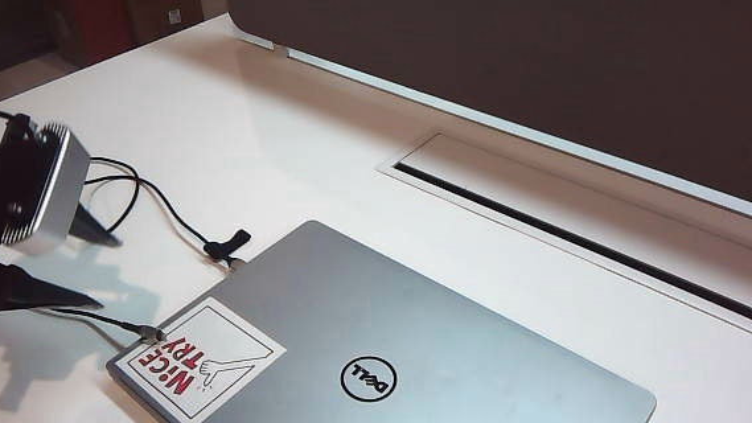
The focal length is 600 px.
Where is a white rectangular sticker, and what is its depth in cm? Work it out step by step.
Location: (213, 353)
Endpoints: (154, 397), (245, 320)
Apparent size = √((245 - 154)² + (397 - 320)²) = 119 px
Actual size ≈ 8.9 cm
Depth = focal length × actual size / apparent size = 600 × 8.9 / 119 = 44.9 cm
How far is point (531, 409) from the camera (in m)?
0.407
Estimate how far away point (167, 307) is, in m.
0.517
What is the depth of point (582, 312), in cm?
49.8
